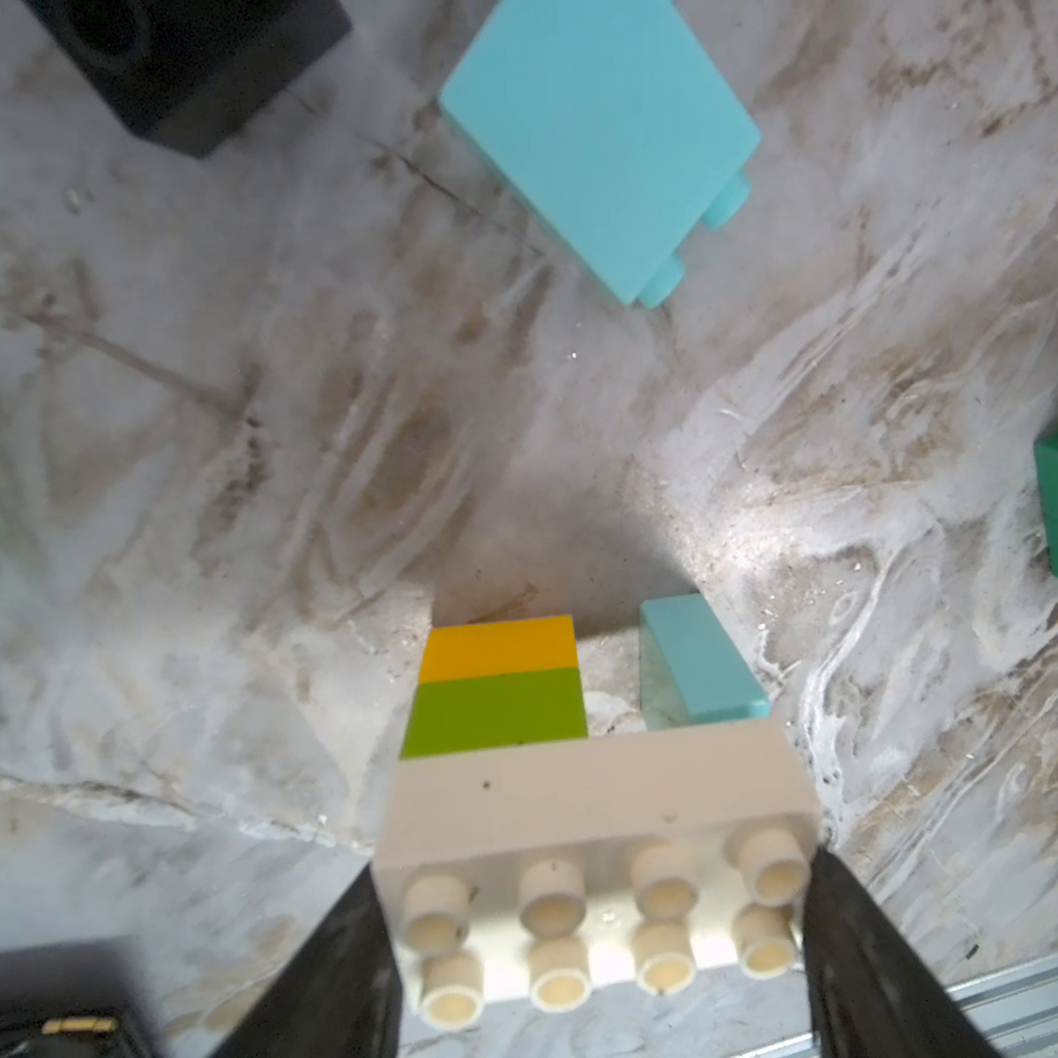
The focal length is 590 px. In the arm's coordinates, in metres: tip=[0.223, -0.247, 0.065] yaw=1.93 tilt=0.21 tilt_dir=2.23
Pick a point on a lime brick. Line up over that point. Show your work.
Lime brick: at (523, 707)
Where the gripper would land: (605, 886)
Offset right in the picture ≈ -0.010 m
Offset up in the picture ≈ 0.018 m
Picture right, in the arm's axes = (cos(yaw), sin(yaw)) = (cos(1.93), sin(1.93)) = (-0.352, 0.936)
Picture up, in the arm's axes = (-sin(yaw), cos(yaw)) = (-0.936, -0.352)
Move = offset right × picture right + offset up × picture up = -0.010 × (-0.352, 0.936) + 0.018 × (-0.936, -0.352) = (-0.013, -0.016) m
Goal = tip + move = (0.223, -0.247) + (-0.013, -0.016) = (0.210, -0.263) m
Distance to move = √((-0.013)² + (-0.016)²) = 0.021 m
Already lined up (within 0.02 m)? 0.021 ≥ 0.02, so no
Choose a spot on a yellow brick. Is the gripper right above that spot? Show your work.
Yellow brick: at (500, 648)
Where the gripper would land: (605, 886)
Offset right in the picture ≈ -0.013 m
Offset up in the picture ≈ 0.019 m
Picture right, in the arm's axes = (cos(yaw), sin(yaw)) = (cos(1.93), sin(1.93)) = (-0.352, 0.936)
Picture up, in the arm's axes = (-sin(yaw), cos(yaw)) = (-0.936, -0.352)
Move = offset right × picture right + offset up × picture up = -0.013 × (-0.352, 0.936) + 0.019 × (-0.936, -0.352) = (-0.013, -0.019) m
Goal = tip + move = (0.223, -0.247) + (-0.013, -0.019) = (0.210, -0.266) m
Distance to move = √((-0.013)² + (-0.019)²) = 0.023 m
Lined up (within 0.02 m)? 0.023 ≥ 0.02, so no
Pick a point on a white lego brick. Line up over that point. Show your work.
White lego brick: at (511, 828)
Where the gripper would land: (605, 886)
Offset right in the picture ≈ -0.014 m
Offset up in the picture ≈ 0.017 m
Picture right, in the arm's axes = (cos(yaw), sin(yaw)) = (cos(1.93), sin(1.93)) = (-0.352, 0.936)
Picture up, in the arm's axes = (-sin(yaw), cos(yaw)) = (-0.936, -0.352)
Move = offset right × picture right + offset up × picture up = -0.014 × (-0.352, 0.936) + 0.017 × (-0.936, -0.352) = (-0.011, -0.019) m
Goal = tip + move = (0.223, -0.247) + (-0.011, -0.019) = (0.212, -0.266) m
Distance to move = √((-0.011)² + (-0.019)²) = 0.022 m
Already lined up (within 0.02 m)? 0.022 ≥ 0.02, so no
